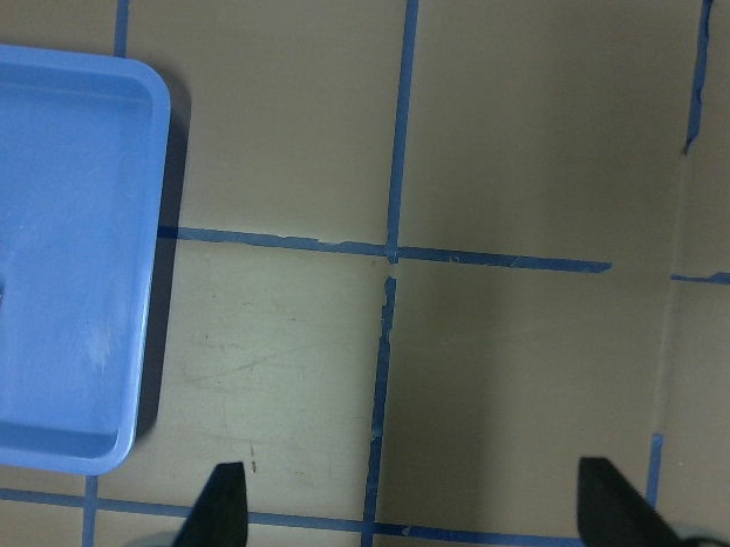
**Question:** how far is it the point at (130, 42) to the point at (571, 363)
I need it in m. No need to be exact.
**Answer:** Just about 0.46 m.

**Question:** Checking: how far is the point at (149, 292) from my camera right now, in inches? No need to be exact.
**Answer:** About 17 in.

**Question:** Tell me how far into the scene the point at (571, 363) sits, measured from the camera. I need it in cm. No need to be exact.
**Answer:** Estimated at 46 cm.

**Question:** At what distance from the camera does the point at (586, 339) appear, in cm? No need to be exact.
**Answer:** The camera is 46 cm from the point at (586, 339).

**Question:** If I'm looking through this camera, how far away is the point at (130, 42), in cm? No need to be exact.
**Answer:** I'd say 45 cm.

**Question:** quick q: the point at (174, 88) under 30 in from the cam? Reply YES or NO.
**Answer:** YES

